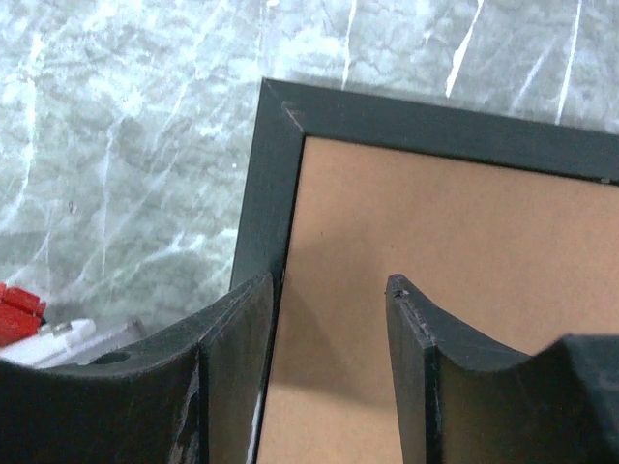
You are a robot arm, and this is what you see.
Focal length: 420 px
1. The board @ 526,261 — depth in centimetres?
15.8 centimetres
2. the red connector @ 0,312 or the spot at 210,299 nearer to camera
the red connector @ 0,312
3. In this picture, how far from the camera is the spot at 314,257 in centimetres?
16.1 centimetres
4. How far is the spot at 399,327 from where the picture was taken in centimetres?
10.6 centimetres
5. Tell me whether the spot at 112,47 is closer to the camera than the spot at 551,208.
no
6. From the camera, how far is the spot at 72,168 in centimetres?
18.5 centimetres
7. Work out how far the spot at 576,134 is from the camera's viewpoint. Use centimetres.
15.2 centimetres
